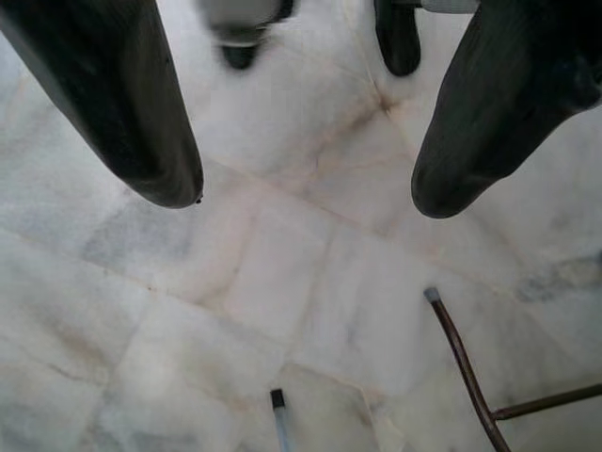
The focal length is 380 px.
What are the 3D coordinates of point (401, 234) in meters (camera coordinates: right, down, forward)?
(0.175, 0.024, 0.672)

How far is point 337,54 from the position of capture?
0.683 metres

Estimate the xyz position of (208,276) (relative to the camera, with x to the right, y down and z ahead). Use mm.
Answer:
(-164, 96, 668)

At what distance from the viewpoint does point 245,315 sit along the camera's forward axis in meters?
0.667

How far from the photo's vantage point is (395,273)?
2.198 ft

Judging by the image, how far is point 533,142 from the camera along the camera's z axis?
0.074 m

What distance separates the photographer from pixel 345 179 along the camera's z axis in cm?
67.4

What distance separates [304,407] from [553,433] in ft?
1.755

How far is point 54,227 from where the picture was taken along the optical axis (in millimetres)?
684

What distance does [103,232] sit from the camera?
680 millimetres

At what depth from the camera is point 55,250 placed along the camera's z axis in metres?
0.682

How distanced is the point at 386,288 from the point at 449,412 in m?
0.262

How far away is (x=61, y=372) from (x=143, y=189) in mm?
753

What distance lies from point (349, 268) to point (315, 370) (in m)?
0.188

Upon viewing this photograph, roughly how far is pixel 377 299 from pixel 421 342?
11.2 centimetres

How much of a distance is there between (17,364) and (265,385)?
1.453ft

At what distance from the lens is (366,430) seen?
674 millimetres

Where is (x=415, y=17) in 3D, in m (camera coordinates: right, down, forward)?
(0.203, -0.365, 0.681)
